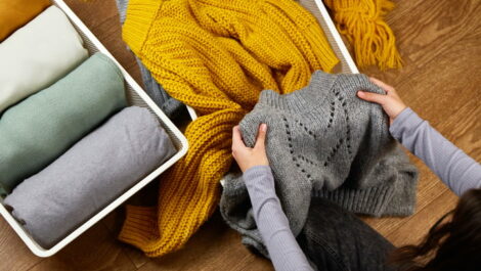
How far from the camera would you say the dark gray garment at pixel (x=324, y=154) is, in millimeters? 1589 mm, roughly.
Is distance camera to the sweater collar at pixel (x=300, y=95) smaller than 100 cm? Nope
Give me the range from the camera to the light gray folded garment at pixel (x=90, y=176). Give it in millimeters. I'd say 1547 mm.
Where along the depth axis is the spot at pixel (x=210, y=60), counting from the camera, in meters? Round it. The camera is 1.70 m from the spot at pixel (x=210, y=60).
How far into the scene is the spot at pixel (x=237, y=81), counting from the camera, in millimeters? The camera is 1692 mm from the spot at pixel (x=237, y=81).
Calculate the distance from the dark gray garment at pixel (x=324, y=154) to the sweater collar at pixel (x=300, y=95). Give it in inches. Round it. Roughly 5 in in a straight line.
